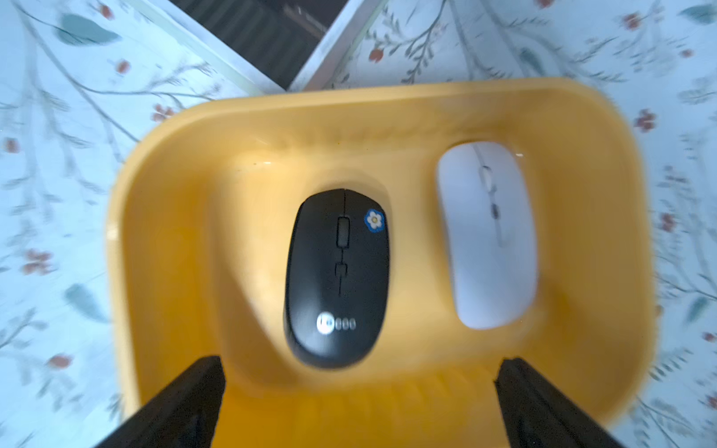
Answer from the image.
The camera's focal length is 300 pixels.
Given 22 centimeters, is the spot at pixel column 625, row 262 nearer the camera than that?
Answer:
Yep
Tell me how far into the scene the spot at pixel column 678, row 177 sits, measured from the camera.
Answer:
About 22.2 centimeters
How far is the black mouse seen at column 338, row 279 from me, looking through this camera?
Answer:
About 16.0 centimeters
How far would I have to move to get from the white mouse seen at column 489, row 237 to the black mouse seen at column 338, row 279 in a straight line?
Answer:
About 9.3 centimeters
